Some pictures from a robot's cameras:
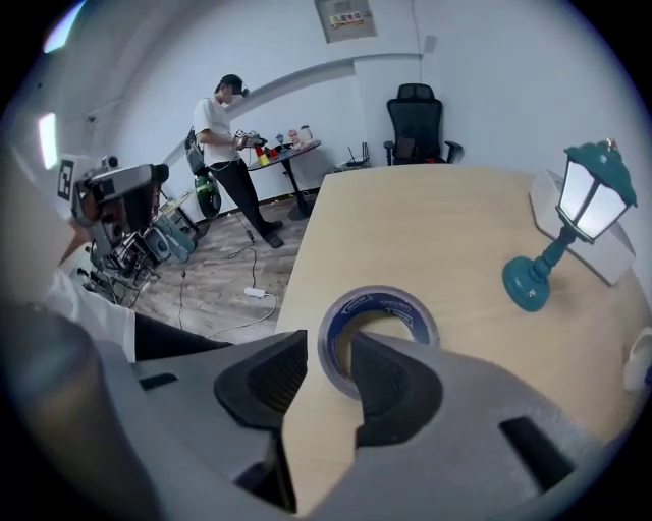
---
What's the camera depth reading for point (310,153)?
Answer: That's 165.9 cm.
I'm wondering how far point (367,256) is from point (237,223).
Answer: Just about 247.1 cm.
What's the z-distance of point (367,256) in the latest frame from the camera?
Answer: I'd say 21.1 cm.
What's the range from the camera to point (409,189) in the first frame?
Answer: 30.5 cm.
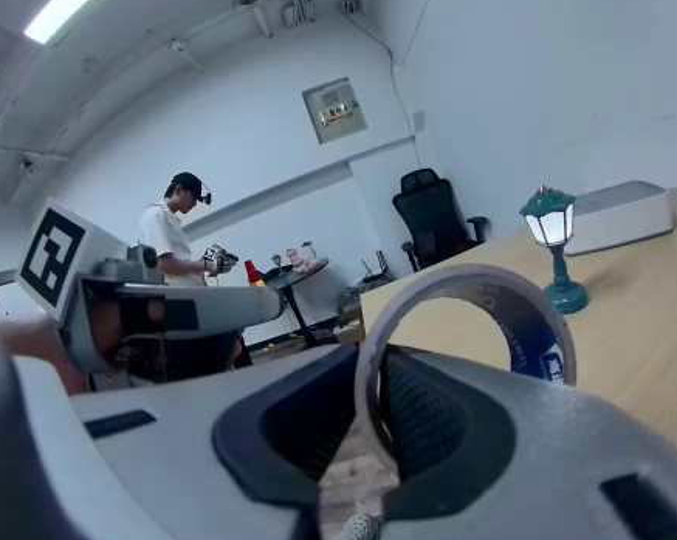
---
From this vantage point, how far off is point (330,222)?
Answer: Estimated at 212.9 cm.
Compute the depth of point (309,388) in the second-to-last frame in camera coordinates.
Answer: About 12.2 cm from the camera.
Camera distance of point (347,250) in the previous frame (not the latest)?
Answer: Around 22.8 cm.
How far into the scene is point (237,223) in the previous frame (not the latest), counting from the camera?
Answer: It's 215.8 cm away.
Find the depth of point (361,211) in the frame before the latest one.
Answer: That's 28.8 cm.
